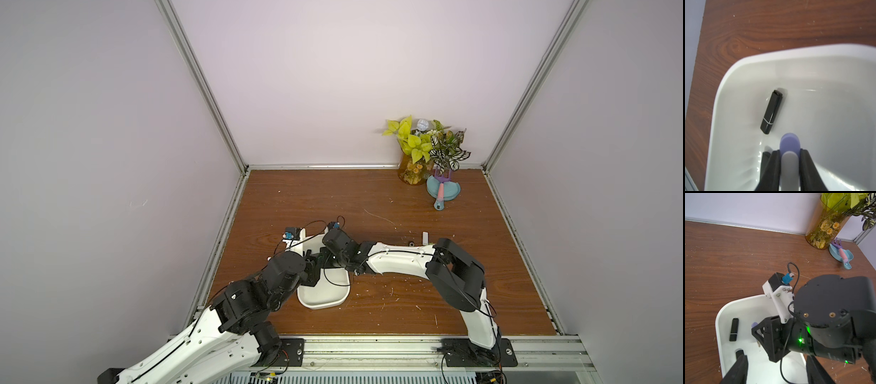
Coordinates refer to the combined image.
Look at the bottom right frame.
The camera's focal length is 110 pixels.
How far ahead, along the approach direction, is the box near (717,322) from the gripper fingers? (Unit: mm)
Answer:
114 mm
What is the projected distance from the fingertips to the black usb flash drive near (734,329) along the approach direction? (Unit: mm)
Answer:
152 mm
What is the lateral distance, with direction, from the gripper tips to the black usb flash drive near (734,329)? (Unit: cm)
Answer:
left: 11.5 cm
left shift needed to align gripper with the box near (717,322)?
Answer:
yes
